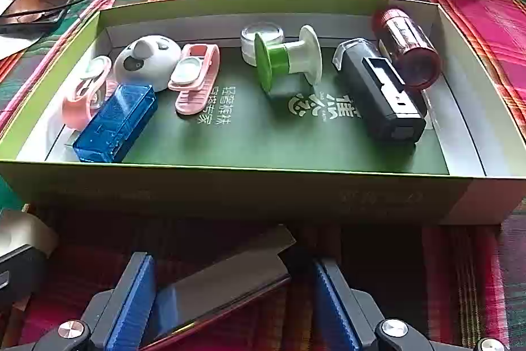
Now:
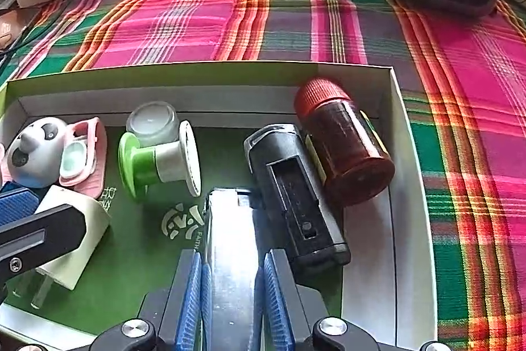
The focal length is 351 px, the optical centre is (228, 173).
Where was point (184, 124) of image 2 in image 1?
[308, 26]
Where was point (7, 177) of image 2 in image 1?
[114, 84]
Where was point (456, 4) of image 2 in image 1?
out of view
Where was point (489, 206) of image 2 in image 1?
[517, 103]
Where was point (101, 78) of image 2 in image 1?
[199, 5]
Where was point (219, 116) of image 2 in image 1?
hidden
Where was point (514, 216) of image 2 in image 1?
out of view
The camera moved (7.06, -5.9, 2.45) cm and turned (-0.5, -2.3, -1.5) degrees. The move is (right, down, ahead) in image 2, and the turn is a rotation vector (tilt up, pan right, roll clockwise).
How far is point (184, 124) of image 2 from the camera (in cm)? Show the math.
Match in image 1: (308, 26)
Lens distortion: too large to triangulate
Depth ≈ 14.7 cm
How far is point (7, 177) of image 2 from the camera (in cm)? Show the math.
Match in image 1: (114, 84)
Lens distortion: too large to triangulate
Depth ≈ 17.5 cm
